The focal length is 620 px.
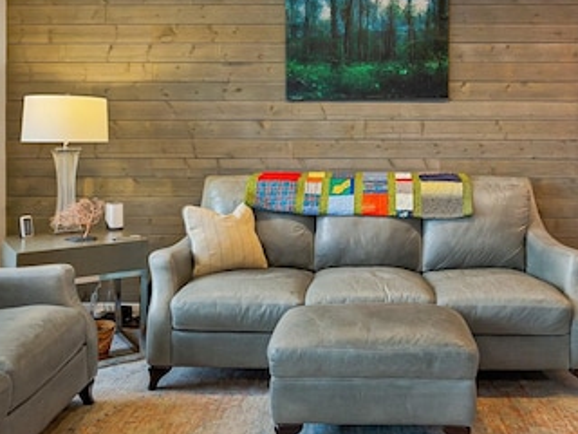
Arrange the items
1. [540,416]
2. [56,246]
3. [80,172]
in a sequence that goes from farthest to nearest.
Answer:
[80,172]
[56,246]
[540,416]

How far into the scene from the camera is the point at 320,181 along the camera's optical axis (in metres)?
3.63

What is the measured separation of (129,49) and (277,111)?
3.34ft

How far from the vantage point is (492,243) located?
3441mm

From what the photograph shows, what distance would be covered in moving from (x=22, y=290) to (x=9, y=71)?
1877 millimetres

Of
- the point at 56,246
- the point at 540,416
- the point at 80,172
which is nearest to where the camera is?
the point at 540,416

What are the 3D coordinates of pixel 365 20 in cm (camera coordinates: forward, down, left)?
(375, -123, -48)

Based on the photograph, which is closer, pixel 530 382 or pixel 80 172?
pixel 530 382

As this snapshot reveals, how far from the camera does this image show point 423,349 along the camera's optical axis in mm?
2362

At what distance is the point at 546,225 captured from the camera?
12.5ft

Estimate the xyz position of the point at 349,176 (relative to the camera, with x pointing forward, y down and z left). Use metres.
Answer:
(3.71, -0.25, -0.37)

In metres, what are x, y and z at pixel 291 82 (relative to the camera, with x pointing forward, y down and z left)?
(3.88, -0.85, -0.02)

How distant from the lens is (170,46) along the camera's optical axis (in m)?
3.94

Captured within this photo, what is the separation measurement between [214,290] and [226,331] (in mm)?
200

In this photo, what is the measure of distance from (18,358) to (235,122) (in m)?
2.05

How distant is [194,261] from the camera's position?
11.1ft

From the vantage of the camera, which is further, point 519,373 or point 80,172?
point 80,172

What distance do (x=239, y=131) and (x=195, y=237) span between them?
2.94ft

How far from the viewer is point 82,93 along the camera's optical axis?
4051mm

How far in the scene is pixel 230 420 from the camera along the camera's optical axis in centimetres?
281

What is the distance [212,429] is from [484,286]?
1390mm

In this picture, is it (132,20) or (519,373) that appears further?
(132,20)

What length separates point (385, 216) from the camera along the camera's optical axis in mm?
3535
